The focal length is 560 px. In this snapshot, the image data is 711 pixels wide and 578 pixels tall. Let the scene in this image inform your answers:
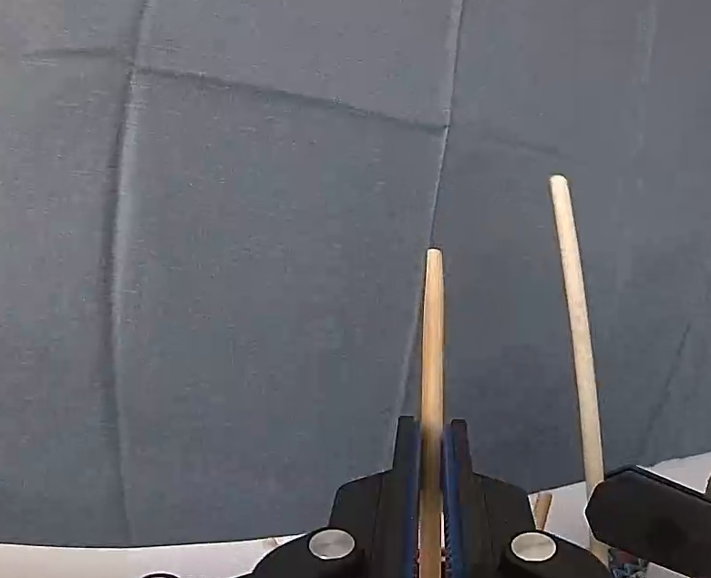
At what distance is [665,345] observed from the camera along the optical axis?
1.721 feet

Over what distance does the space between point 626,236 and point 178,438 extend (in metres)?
0.401

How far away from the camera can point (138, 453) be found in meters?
0.330

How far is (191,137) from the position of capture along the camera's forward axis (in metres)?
0.301

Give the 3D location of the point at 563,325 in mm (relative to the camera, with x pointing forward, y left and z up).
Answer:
(448, -174, -30)

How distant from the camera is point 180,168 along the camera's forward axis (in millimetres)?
302

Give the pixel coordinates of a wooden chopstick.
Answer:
(430, 360)

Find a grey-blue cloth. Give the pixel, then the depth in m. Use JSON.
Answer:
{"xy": [154, 113], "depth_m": 0.289}

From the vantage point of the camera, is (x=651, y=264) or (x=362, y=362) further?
(x=651, y=264)

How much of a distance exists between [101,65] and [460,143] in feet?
0.775

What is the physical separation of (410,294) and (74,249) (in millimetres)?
218

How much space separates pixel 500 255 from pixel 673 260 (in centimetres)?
22.9

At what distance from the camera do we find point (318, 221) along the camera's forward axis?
0.343 m

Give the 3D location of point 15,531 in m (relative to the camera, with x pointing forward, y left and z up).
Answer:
(0.305, 0.235, -0.160)

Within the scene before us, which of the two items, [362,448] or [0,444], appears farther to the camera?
[362,448]

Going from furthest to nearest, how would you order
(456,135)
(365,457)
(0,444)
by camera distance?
(365,457) > (456,135) > (0,444)

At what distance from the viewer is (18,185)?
26.7cm

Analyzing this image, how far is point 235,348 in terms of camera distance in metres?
0.340

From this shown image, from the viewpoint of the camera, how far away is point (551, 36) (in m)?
0.383
